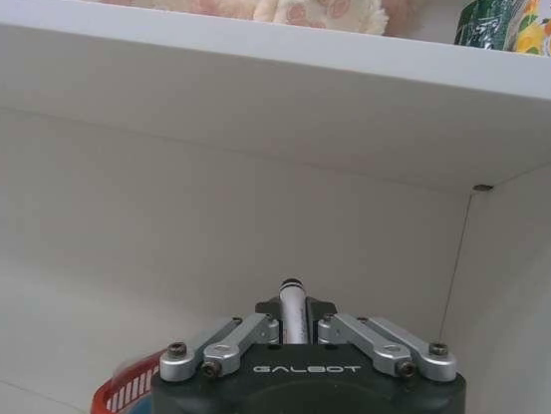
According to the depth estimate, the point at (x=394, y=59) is 0.170 meters from the camera.
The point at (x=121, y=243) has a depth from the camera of 0.448 meters.
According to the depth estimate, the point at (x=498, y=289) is 0.263 meters from the camera.
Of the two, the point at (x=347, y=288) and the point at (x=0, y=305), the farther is the point at (x=0, y=305).
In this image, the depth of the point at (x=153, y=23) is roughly 0.194 meters.
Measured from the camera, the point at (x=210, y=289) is 0.423 meters away.
